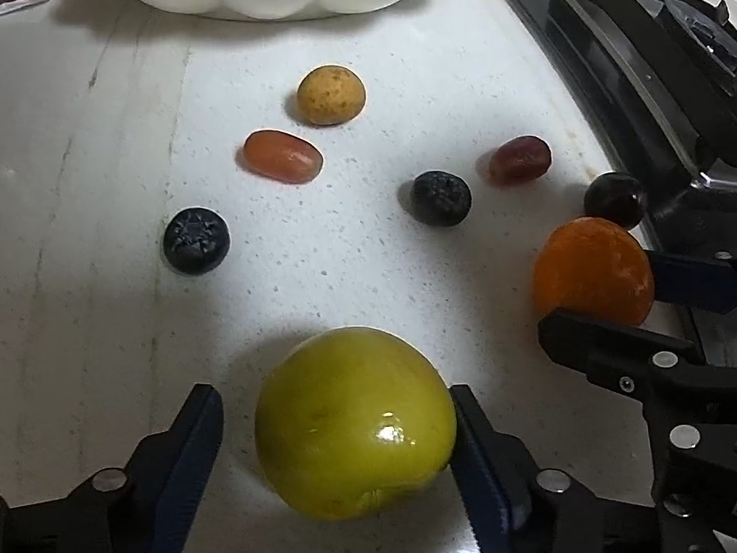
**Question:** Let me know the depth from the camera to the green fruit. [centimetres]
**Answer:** The depth is 8.6 cm.

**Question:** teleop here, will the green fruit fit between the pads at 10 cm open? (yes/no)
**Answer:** Yes

